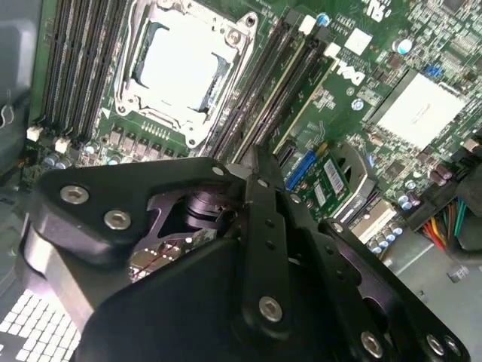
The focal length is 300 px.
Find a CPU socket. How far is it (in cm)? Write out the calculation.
Pixel: (184, 56)
Edges: (120, 57), (236, 83)
Span in the image = sqrt((236 - 120)**2 + (83 - 57)**2) = 119 px
Real span ~ 7.8 cm
Distance = focal length * real span / span in the image = 300 * 7.8 / 119 = 19.7 cm
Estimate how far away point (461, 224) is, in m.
0.221
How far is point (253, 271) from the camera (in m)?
0.071
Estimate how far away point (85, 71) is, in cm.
20.1
